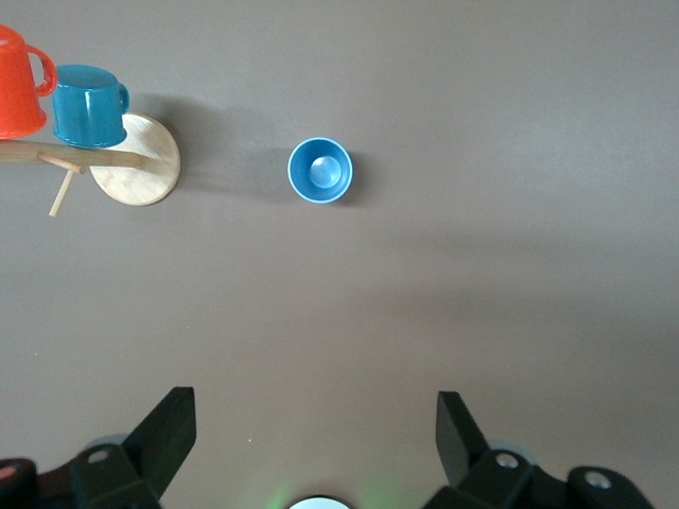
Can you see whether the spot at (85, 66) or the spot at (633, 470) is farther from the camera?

I think the spot at (633, 470).

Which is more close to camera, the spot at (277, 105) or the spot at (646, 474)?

The closer one is the spot at (277, 105).

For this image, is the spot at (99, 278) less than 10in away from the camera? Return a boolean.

False

